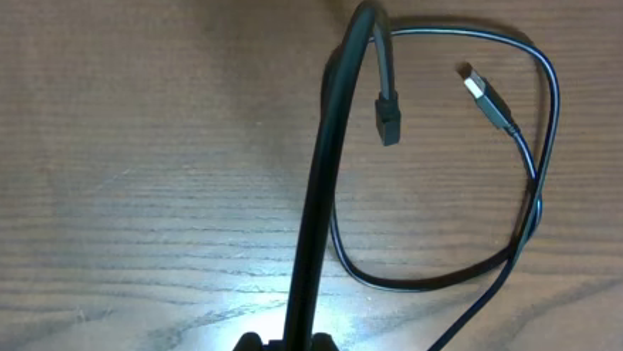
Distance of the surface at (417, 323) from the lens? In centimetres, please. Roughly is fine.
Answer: 27 centimetres
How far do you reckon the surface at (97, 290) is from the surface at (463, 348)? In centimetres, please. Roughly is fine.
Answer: 21 centimetres
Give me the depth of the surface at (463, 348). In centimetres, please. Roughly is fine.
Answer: 27 centimetres
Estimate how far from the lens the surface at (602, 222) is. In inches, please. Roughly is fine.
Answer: 11 inches
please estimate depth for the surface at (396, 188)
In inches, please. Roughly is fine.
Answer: 10 inches
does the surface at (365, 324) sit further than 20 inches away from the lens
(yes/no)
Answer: no
